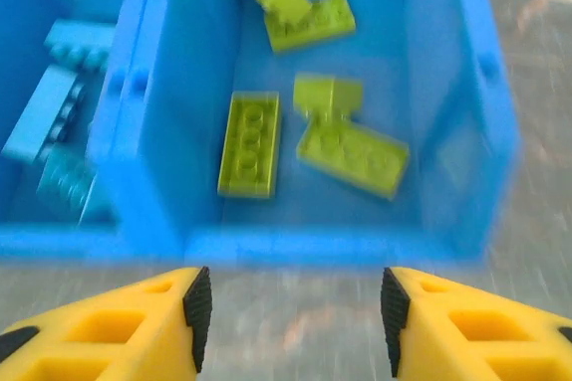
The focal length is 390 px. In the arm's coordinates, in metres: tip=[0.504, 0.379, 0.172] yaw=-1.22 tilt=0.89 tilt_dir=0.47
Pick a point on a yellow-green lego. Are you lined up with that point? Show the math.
Yellow-green lego: pixel (252, 137)
Where the gripper would land if it went straight down: (332, 302)
Error right in the image ≈ -0.045 m
Error up in the image ≈ 0.096 m
Image right, in the arm's axes = (cos(yaw), sin(yaw)) = (cos(-1.22), sin(-1.22)) = (0.344, -0.939)
Image up, in the arm's axes = (-sin(yaw), cos(yaw)) = (0.939, 0.344)
Move = error right × image right + error up × image up = -0.045 × (0.344, -0.939) + 0.096 × (0.939, 0.344) = (0.075, 0.075) m
Target = tip + move = (0.504, 0.379) + (0.075, 0.075) = (0.579, 0.454) m
Length of the move = √(0.075² + 0.075²) = 0.106 m
Lined up (within 0.02 m)? 0.106 ≥ 0.02, so no
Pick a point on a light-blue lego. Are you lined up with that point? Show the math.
Light-blue lego: pixel (48, 112)
Where the gripper would land if it went straight down: (332, 302)
Error right in the image ≈ -0.183 m
Error up in the image ≈ 0.117 m
Image right, in the arm's axes = (cos(yaw), sin(yaw)) = (cos(-1.22), sin(-1.22)) = (0.344, -0.939)
Image up, in the arm's axes = (-sin(yaw), cos(yaw)) = (0.939, 0.344)
Move = error right × image right + error up × image up = -0.183 × (0.344, -0.939) + 0.117 × (0.939, 0.344) = (0.047, 0.212) m
Target = tip + move = (0.504, 0.379) + (0.047, 0.212) = (0.551, 0.591) m
Length of the move = √(0.047² + 0.212²) = 0.217 m
Lined up (within 0.02 m)? 0.217 ≥ 0.02, so no
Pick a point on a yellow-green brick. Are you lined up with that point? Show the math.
Yellow-green brick: pixel (347, 151)
Where the gripper would land if it went straight down: (332, 302)
Error right in the image ≈ 0.014 m
Error up in the image ≈ 0.085 m
Image right, in the arm's axes = (cos(yaw), sin(yaw)) = (cos(-1.22), sin(-1.22)) = (0.344, -0.939)
Image up, in the arm's axes = (-sin(yaw), cos(yaw)) = (0.939, 0.344)
Move = error right × image right + error up × image up = 0.014 × (0.344, -0.939) + 0.085 × (0.939, 0.344) = (0.085, 0.016) m
Target = tip + move = (0.504, 0.379) + (0.085, 0.016) = (0.589, 0.395) m
Length of the move = √(0.085² + 0.016²) = 0.086 m
Lined up (within 0.02 m)? 0.086 ≥ 0.02, so no
